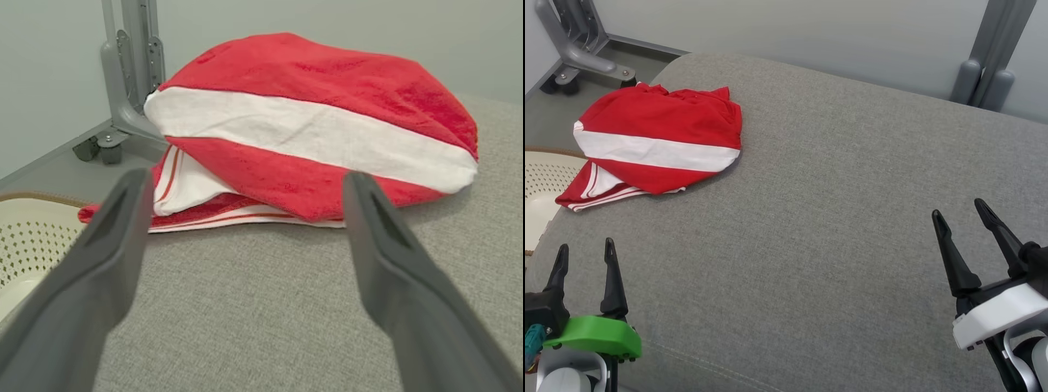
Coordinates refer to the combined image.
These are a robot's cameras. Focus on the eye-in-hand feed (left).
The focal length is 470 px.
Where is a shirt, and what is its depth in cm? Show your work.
Position in the image: (310, 116)
Edges: (168, 135), (475, 122)
Size in pixels = √((475 - 168)² + (135 - 122)²) = 307 px
True size ≈ 21.4 cm
Distance from the camera = focal length · true size / size in pixels = 470 · 21.4 / 307 = 32.8 cm
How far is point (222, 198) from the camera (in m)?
0.319
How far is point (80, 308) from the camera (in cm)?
7.3
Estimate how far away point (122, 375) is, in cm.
23.1
